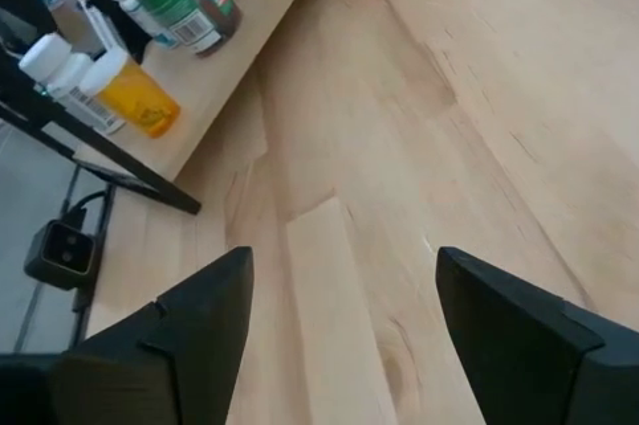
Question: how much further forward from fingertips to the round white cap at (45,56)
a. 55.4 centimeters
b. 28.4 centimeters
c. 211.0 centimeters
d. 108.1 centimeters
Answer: b

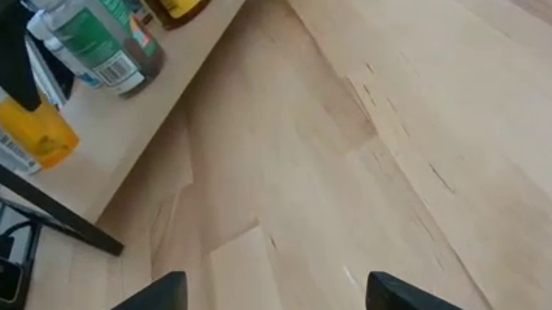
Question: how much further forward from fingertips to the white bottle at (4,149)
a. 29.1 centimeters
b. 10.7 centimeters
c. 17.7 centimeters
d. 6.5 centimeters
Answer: a

